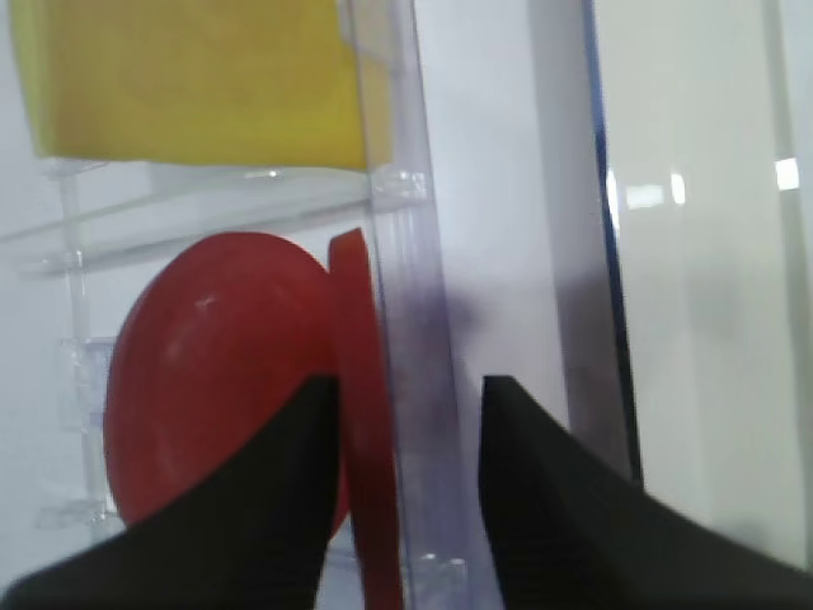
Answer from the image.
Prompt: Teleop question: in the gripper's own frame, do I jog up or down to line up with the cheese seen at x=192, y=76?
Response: Go up.

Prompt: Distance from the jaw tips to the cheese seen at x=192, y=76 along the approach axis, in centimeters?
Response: Roughly 5.1 cm ahead of the tips.

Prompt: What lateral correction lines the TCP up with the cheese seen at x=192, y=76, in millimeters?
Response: 51 mm to the left, roughly.

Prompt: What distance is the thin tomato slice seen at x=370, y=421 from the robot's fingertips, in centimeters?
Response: 2.1 cm.

